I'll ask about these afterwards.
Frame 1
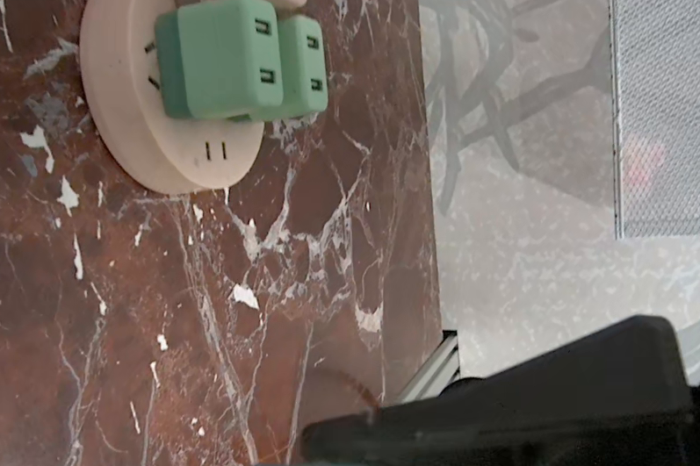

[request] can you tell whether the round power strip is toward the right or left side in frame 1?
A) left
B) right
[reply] A)
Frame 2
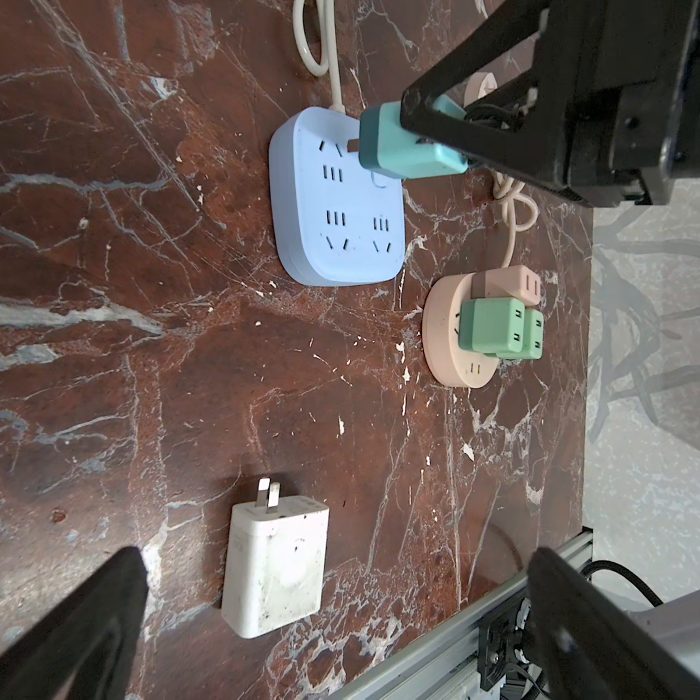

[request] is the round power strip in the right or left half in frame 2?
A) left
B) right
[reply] B)
